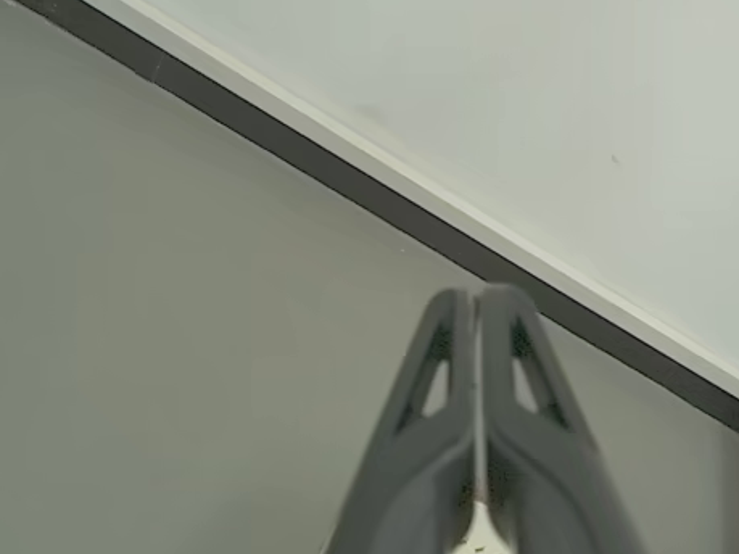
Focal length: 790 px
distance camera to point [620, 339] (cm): 80
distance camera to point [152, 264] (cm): 64
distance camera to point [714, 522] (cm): 75
